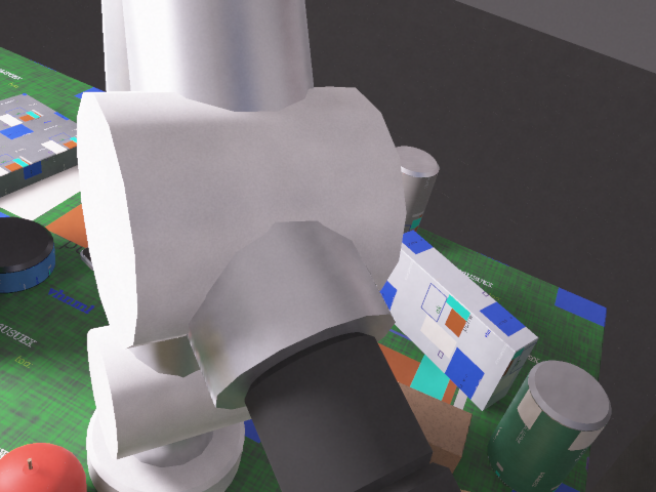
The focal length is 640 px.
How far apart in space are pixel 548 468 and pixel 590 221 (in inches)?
91.58

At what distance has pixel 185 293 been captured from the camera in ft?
0.69

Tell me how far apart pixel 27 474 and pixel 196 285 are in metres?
0.32

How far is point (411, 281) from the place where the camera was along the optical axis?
26.57 inches

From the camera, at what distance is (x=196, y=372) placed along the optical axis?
446 millimetres

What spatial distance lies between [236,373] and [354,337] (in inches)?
1.60

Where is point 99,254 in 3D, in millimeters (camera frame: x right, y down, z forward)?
(-88, 3, 254)

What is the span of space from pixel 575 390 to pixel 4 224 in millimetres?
572

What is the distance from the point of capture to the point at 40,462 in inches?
17.82

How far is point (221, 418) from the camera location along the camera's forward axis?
0.47 metres

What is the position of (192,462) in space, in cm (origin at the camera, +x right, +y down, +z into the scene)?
(-10.5, 16.8, 50.3)

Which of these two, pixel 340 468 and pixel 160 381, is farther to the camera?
pixel 160 381

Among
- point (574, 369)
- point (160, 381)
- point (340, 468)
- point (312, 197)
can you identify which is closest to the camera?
point (340, 468)

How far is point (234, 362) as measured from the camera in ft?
0.68

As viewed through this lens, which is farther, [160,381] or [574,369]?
[574,369]

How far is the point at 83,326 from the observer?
2.072 ft

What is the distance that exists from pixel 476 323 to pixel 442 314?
0.144 ft

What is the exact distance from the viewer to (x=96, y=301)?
0.66 m

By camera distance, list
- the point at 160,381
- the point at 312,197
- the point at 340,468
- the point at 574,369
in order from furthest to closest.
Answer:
the point at 574,369
the point at 160,381
the point at 312,197
the point at 340,468

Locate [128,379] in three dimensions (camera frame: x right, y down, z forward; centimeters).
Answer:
(-13.0, 8.7, 42.7)

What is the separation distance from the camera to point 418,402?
585mm

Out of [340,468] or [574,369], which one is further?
[574,369]

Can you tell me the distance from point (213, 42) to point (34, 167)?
625mm
